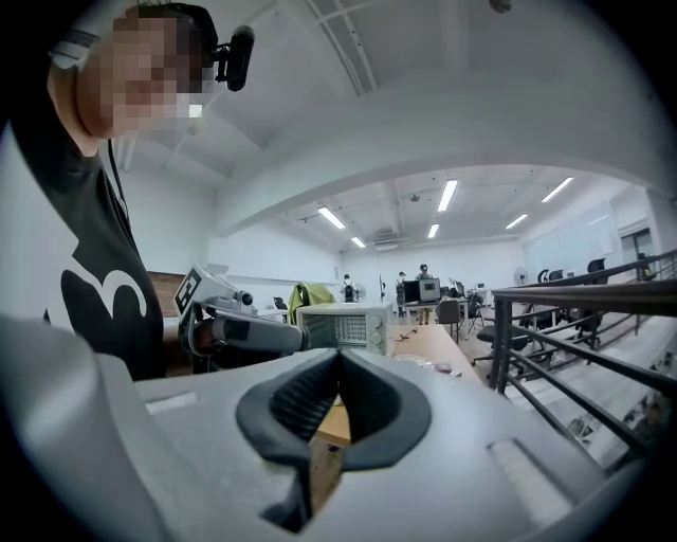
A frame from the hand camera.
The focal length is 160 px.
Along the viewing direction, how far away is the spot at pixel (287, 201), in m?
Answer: about 1.792 m
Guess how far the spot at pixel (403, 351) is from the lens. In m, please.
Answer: about 0.782 m
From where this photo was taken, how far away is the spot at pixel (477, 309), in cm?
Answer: about 257.6 cm
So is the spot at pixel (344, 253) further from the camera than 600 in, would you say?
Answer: no
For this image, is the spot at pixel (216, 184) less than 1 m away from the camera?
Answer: no
